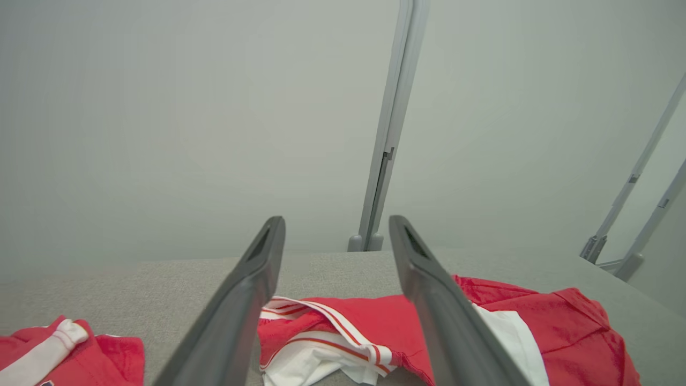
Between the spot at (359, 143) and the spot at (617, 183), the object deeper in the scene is the spot at (617, 183).
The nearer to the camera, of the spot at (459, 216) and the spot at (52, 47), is the spot at (52, 47).
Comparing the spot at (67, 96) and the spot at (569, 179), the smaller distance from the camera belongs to the spot at (67, 96).
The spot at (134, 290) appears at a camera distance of 12.8 inches.
